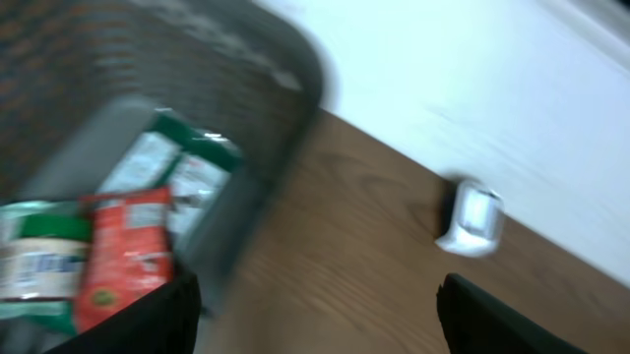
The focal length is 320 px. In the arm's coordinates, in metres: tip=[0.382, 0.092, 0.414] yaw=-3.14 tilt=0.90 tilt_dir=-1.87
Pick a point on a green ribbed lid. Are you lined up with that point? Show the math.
Green ribbed lid: at (42, 225)
Spot straight below the gripper: (210, 304)
Gap right in the picture ≈ -0.207 m
Gap up in the picture ≈ 0.082 m
Picture right, in the arm's axes = (cos(yaw), sin(yaw)) = (cos(-3.14), sin(-3.14)) = (-1.000, -0.002)
Picture up, in the arm's axes = (-sin(yaw), cos(yaw)) = (0.002, -1.000)
Move = gap right × picture right + gap up × picture up = -0.207 × (-1.000, -0.002) + 0.082 × (0.002, -1.000) = (0.207, -0.082) m
Goal = tip + move = (0.382, 0.092) + (0.207, -0.082) = (0.589, 0.010) m
Distance to move = √(0.207² + (-0.082)²) = 0.223 m
Lined up (within 0.02 m)? 0.223 ≥ 0.02, so no
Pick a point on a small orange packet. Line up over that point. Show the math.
Small orange packet: at (130, 262)
Spot straight below the gripper: (210, 304)
Gap right in the picture ≈ -0.104 m
Gap up in the picture ≈ 0.044 m
Picture right, in the arm's axes = (cos(yaw), sin(yaw)) = (cos(-3.14), sin(-3.14)) = (-1.000, -0.002)
Picture up, in the arm's axes = (-sin(yaw), cos(yaw)) = (0.002, -1.000)
Move = gap right × picture right + gap up × picture up = -0.104 × (-1.000, -0.002) + 0.044 × (0.002, -1.000) = (0.104, -0.044) m
Goal = tip + move = (0.382, 0.092) + (0.104, -0.044) = (0.486, 0.048) m
Distance to move = √(0.104² + (-0.044)²) = 0.113 m
Lined up already (within 0.02 m)? 0.113 ≥ 0.02, so no
